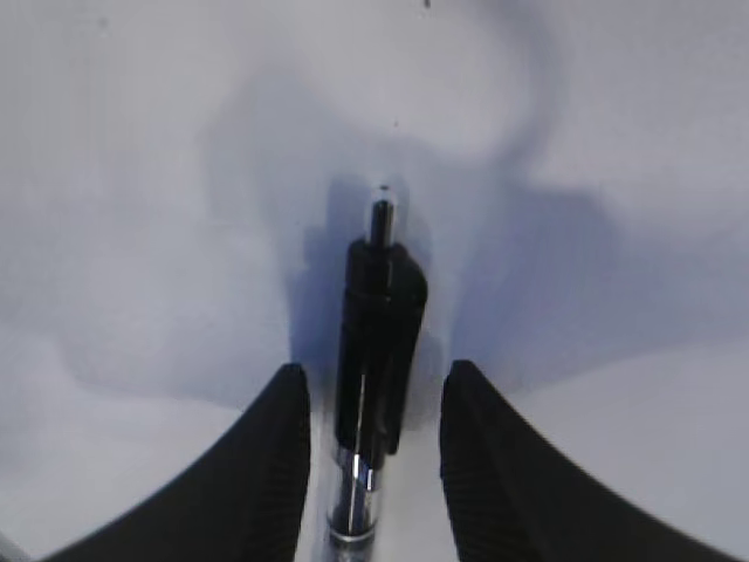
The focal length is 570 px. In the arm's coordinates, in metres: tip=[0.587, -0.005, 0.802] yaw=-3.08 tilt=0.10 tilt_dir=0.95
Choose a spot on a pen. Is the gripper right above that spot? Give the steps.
Pen: at (386, 283)
Where the gripper would land: (370, 378)
Offset right in the picture ≈ 0.003 m
Offset up in the picture ≈ 0.026 m
Picture right, in the arm's axes = (cos(yaw), sin(yaw)) = (cos(-3.08), sin(-3.08)) = (-0.998, -0.062)
Picture up, in the arm's axes = (-sin(yaw), cos(yaw)) = (0.062, -0.998)
Move = offset right × picture right + offset up × picture up = 0.003 × (-0.998, -0.062) + 0.026 × (0.062, -0.998) = (-0.001, -0.026) m
Target = tip + move = (0.587, -0.005) + (-0.001, -0.026) = (0.586, -0.031) m
Length of the move = √((-0.001)² + (-0.026)²) = 0.026 m
Lined up (within 0.02 m)? 0.026 ≥ 0.02, so no
